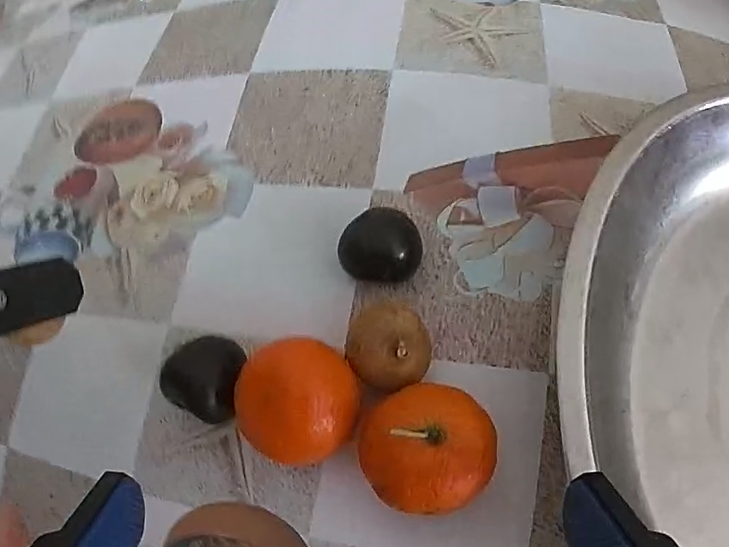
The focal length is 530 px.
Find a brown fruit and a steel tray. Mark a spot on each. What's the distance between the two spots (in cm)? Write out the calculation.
Brown fruit: at (389, 346), depth ≈ 14.6 cm
Steel tray: at (636, 290), depth ≈ 15.7 cm
Offset across the image ≈ 8.6 cm
Depth offset = 15.7 - 14.6 = 1.1 cm
Distance = √(offset across the image² + depth offset²) = √(8.6² + 1.1²) = 8.7 cm
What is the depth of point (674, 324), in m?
0.153
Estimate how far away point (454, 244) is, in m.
0.178
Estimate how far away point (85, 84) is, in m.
0.247
